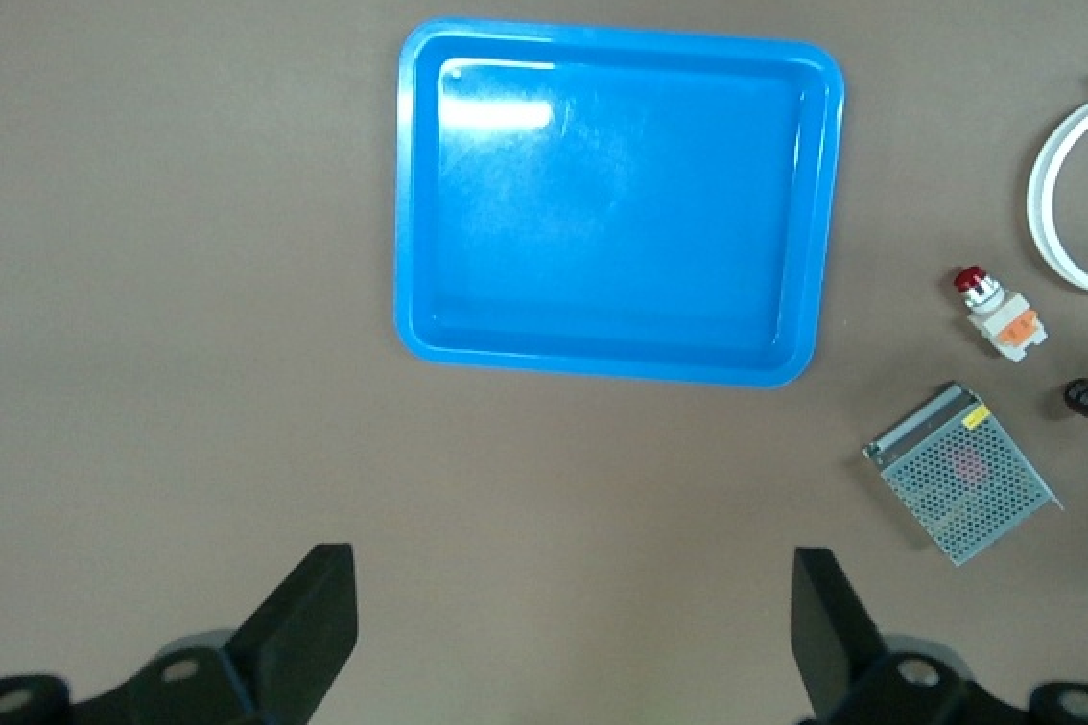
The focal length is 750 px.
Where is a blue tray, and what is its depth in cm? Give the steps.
Position in the image: (616, 192)
Endpoints: (396, 186), (827, 218)
Span in pixels = sqrt((827 - 396)^2 + (218 - 186)^2) = 432 px
Actual span ≈ 33.3 cm
Distance = focal length * actual span / span in pixels = 750 * 33.3 / 432 = 57.8 cm
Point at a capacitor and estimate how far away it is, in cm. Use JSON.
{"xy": [1085, 396], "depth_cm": 59.5}
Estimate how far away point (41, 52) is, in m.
0.580
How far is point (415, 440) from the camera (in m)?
0.638
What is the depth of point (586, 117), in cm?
58.6
